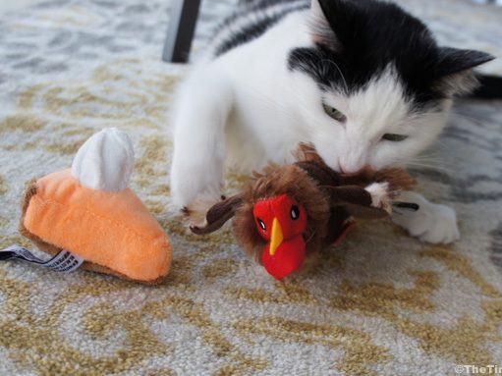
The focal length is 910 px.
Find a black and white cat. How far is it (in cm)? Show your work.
Position in the image: (318, 92)
Edge pixels: (177, 104), (474, 80)
Span in pixels = √((474 - 177)² + (104 - 80)²) = 298 px
True span ≈ 21.8 cm
Depth = focal length · true span / span in pixels = 910 · 21.8 / 298 = 66.6 cm
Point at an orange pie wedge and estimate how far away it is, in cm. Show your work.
Position in the image: (95, 228)
Edge pixels: (25, 194), (170, 261)
Span in pixels = √((170 - 25)² + (261 - 194)²) = 160 px
True span ≈ 9.6 cm
Depth = focal length · true span / span in pixels = 910 · 9.6 / 160 = 54.6 cm
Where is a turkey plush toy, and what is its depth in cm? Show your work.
Position in the image: (305, 208)
Edge pixels: (195, 232), (413, 181)
Span in pixels = √((413 - 195)² + (232 - 181)²) = 224 px
True span ≈ 14.0 cm
Depth = focal length · true span / span in pixels = 910 · 14.0 / 224 = 56.9 cm
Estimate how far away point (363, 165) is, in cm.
61.7
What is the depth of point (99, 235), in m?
0.544
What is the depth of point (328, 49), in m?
0.654
